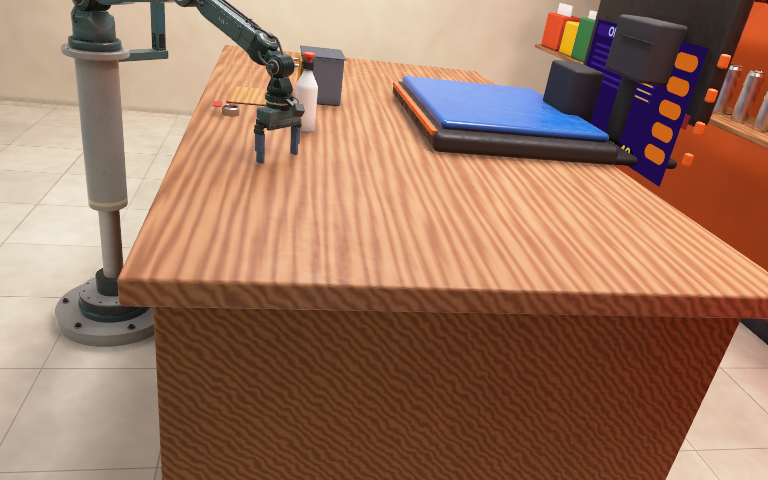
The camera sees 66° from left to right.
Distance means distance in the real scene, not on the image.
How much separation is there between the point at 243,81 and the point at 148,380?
1131mm

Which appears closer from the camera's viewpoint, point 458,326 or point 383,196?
point 458,326

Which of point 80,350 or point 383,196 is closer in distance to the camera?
point 383,196

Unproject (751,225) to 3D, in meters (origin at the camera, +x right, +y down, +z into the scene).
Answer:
(1.643, -0.065, 2.653)

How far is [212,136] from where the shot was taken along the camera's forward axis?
1615 mm

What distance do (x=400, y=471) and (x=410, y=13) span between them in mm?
3676

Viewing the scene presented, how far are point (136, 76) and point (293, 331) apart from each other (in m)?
3.712

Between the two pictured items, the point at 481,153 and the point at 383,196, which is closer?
the point at 383,196

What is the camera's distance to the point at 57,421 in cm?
163.4

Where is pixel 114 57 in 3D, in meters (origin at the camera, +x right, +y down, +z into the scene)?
(-0.757, -0.512, 1.665)

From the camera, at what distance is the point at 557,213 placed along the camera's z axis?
1431 millimetres

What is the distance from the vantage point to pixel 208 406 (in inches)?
45.22

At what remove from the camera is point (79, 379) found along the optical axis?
5.871ft

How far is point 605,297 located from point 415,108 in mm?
1053

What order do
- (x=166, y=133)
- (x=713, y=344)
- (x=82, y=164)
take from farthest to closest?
(x=166, y=133) → (x=82, y=164) → (x=713, y=344)

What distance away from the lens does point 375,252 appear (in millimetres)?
1124

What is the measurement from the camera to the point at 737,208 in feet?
8.974

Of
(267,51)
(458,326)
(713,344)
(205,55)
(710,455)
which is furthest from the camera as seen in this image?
(205,55)

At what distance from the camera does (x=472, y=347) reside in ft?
3.896

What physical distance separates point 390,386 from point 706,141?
2.489 metres

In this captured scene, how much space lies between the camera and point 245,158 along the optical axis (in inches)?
58.81

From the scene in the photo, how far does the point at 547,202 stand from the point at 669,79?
0.620 metres

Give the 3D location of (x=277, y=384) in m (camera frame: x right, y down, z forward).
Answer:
(-0.207, 0.280, 1.151)
